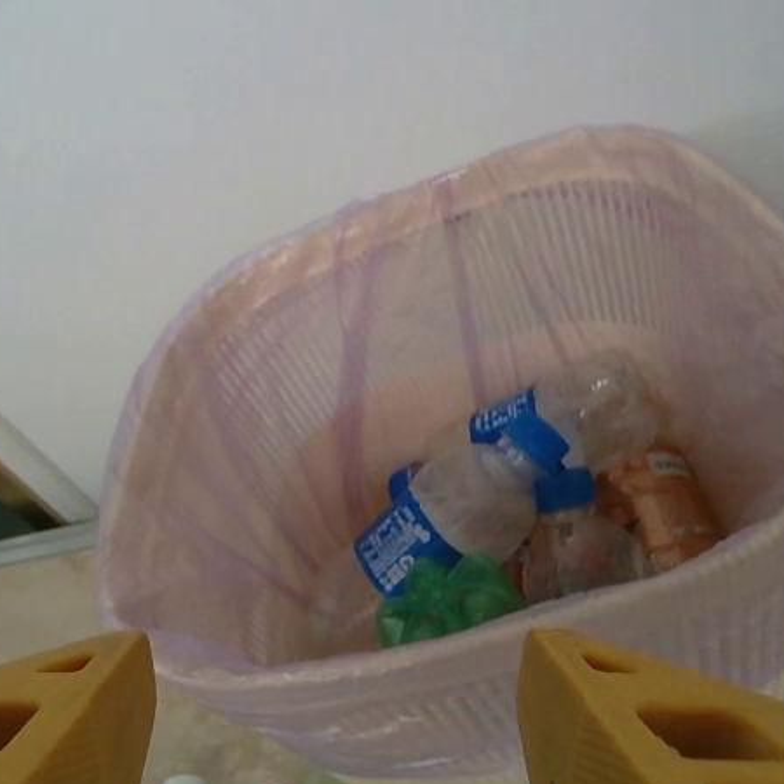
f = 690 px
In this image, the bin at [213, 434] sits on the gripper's left.
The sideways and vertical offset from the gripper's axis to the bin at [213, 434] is 2.4 inches left and 3.5 inches down.
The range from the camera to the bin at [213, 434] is 13.3 inches.
